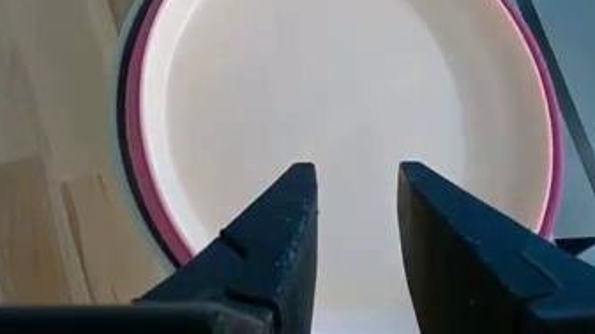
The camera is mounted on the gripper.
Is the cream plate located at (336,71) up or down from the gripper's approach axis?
Down
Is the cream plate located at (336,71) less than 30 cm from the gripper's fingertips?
Yes
